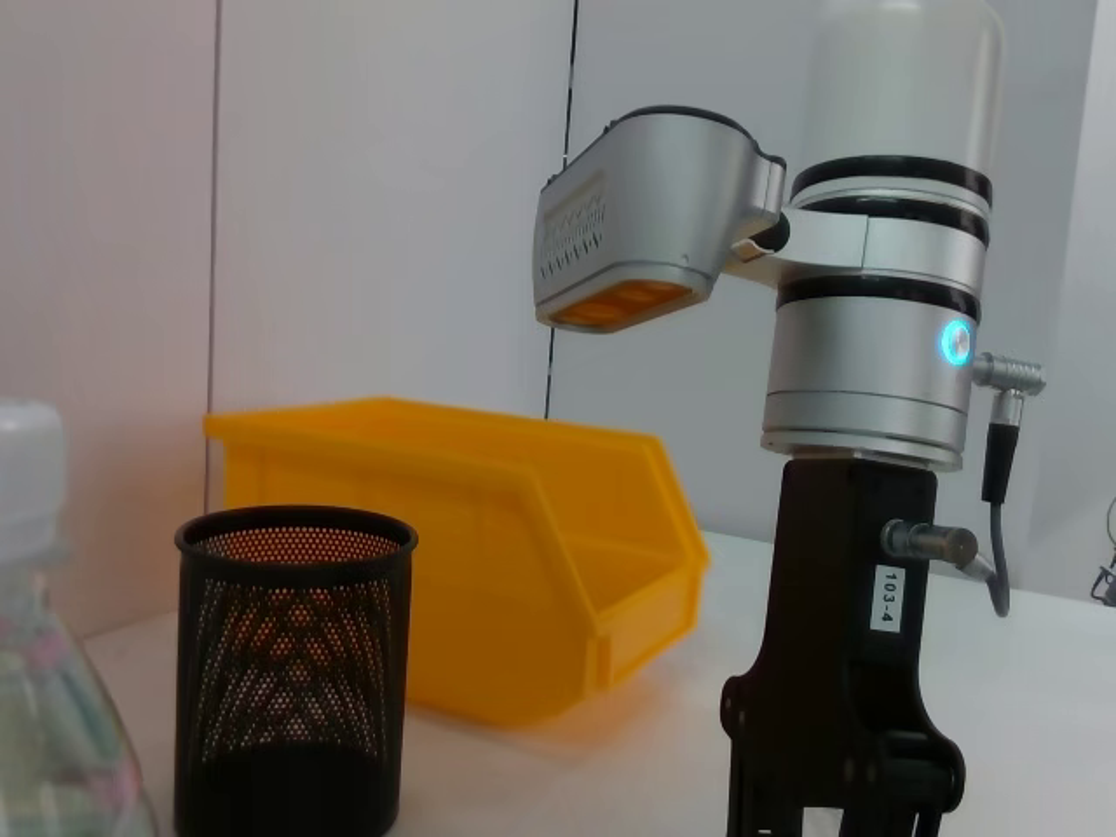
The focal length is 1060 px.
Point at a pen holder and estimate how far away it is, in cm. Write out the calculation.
Location: (292, 670)
Edge pixels: (176, 671), (407, 671)
Apparent size = 407 − 176 = 231 px
Physical size ≈ 7.7 cm
Distance = focal length × physical size / apparent size = 1060 × 7.7 / 231 = 35.3 cm
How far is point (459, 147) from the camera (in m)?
0.773
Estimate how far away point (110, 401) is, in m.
0.537
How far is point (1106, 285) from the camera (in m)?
2.163
